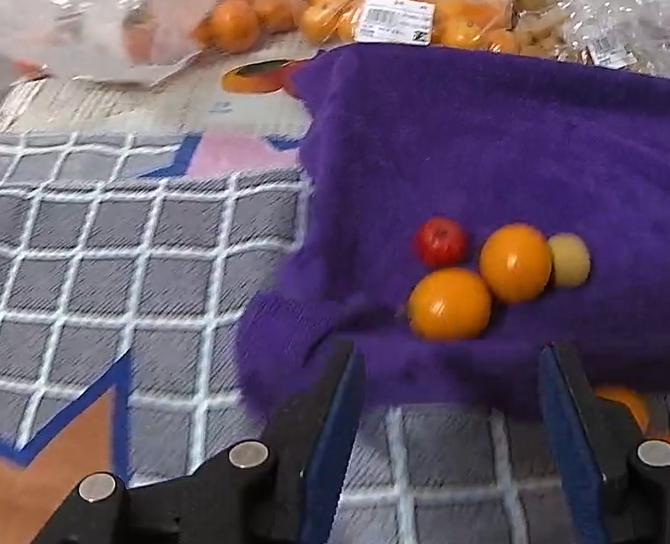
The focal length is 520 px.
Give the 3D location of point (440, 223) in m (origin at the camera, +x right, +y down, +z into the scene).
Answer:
(0.048, -0.022, 0.236)

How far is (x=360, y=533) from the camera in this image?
0.18 m

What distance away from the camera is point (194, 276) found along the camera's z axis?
25.0cm

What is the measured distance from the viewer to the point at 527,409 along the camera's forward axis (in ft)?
0.65

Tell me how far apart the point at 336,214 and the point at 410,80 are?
0.12 m

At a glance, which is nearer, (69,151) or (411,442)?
(411,442)

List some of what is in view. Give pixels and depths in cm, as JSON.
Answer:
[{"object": "small red fruit", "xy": [441, 239], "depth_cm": 23.3}, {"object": "purple towel", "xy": [545, 144], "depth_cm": 29.4}, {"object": "yellow-green fruit", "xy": [571, 260], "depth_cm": 22.3}]

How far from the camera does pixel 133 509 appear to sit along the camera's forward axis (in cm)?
7.6

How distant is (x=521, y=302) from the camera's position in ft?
0.73

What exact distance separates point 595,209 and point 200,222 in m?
0.22

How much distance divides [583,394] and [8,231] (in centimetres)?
30.5

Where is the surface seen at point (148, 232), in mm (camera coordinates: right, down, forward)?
(-100, -19, 267)

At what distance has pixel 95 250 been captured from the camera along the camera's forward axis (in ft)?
0.86

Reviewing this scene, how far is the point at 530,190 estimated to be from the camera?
0.895ft

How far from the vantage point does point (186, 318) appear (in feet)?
0.78

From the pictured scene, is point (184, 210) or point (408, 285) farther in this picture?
point (184, 210)

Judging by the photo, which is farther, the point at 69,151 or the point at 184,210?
the point at 69,151

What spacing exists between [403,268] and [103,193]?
0.591 ft
